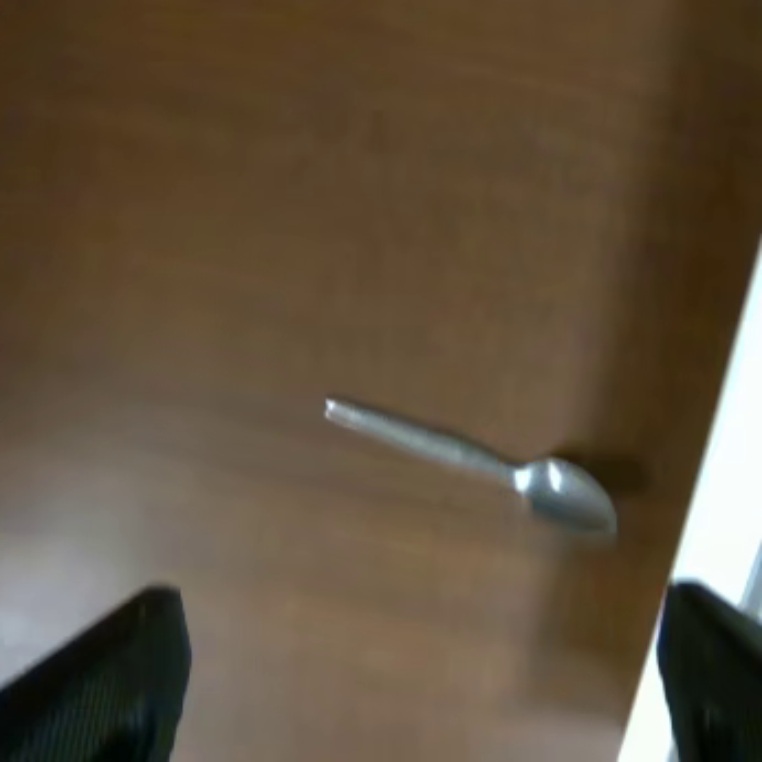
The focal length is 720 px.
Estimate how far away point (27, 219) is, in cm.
30.3
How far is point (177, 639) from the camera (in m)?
0.09
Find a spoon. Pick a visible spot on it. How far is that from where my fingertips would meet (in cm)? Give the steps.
Where the fingertips would meet: at (422, 620), depth ≈ 9.5 cm
Spoon: at (562, 494), depth ≈ 31.7 cm
Forward = object depth − fingertip depth = 31.7 − 9.5 = 22.2 cm
Right of the fingertips ≈ 6.0 cm
Down from the fingertips ≈ 2.2 cm
Total distance = √(forward² + right² + down²) = √(22.2² + 6.0² + 2.2²) = 23.1 cm
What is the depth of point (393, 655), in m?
0.34
